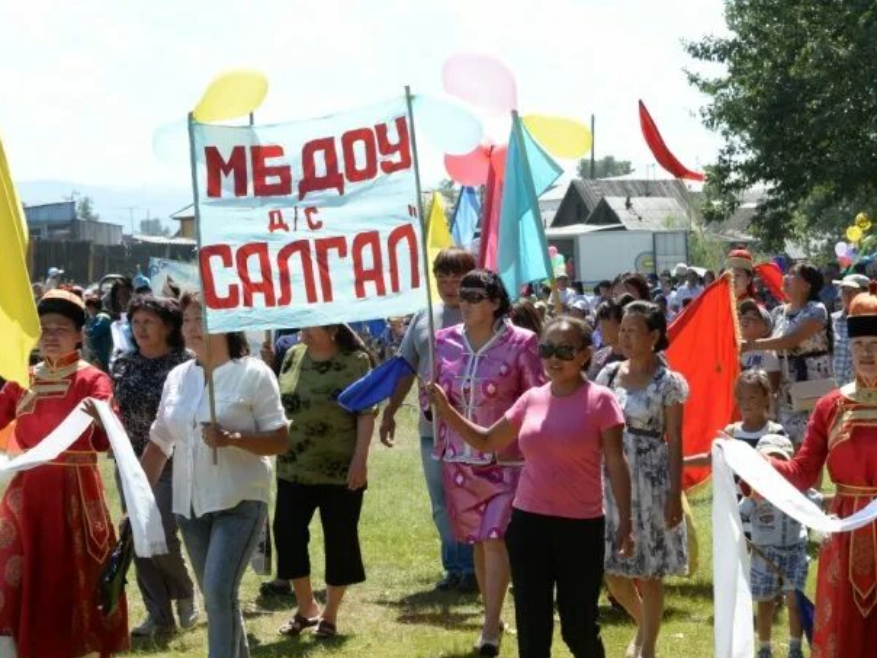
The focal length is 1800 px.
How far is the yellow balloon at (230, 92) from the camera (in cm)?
762.3
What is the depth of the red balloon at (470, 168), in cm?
1267.2
